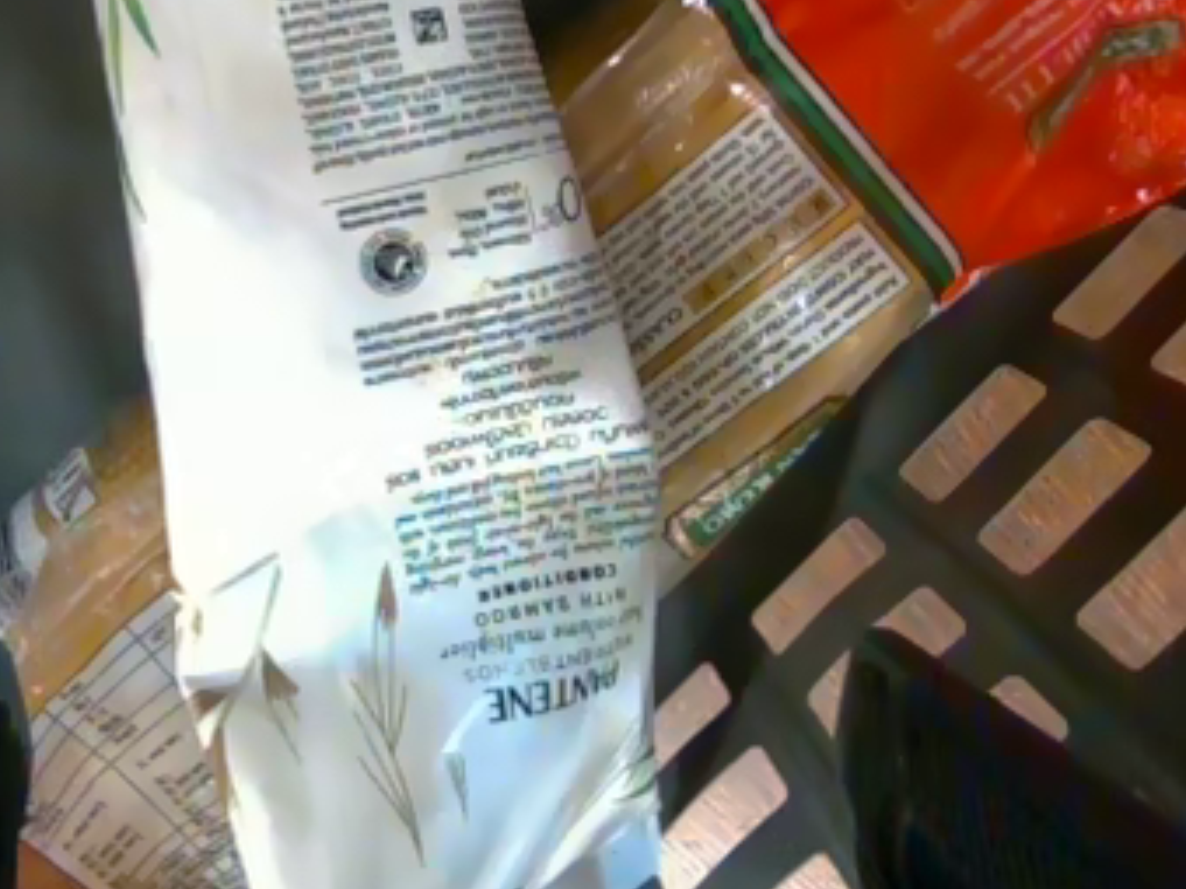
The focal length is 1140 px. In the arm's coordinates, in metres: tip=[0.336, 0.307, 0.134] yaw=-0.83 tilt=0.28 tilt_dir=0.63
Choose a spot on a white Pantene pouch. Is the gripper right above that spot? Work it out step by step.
White Pantene pouch: at (404, 428)
Going straight down, the gripper lands at: (421, 486)
Error right in the image ≈ -0.002 m
Error up in the image ≈ 0.008 m
Image right, in the arm's axes = (cos(yaw), sin(yaw)) = (cos(-0.83), sin(-0.83)) = (0.675, -0.738)
Image up, in the arm's axes = (-sin(yaw), cos(yaw)) = (0.738, 0.675)
Move = error right * image right + error up * image up = -0.002 * (0.675, -0.738) + 0.008 * (0.738, 0.675) = (0.005, 0.007) m
Target = tip + move = (0.336, 0.307) + (0.005, 0.007) = (0.341, 0.314) m
Length of the move = sqrt(0.005^2 + 0.007^2) = 0.009 m
Lined up (within 0.02 m)? 0.009 < 0.02, so yes
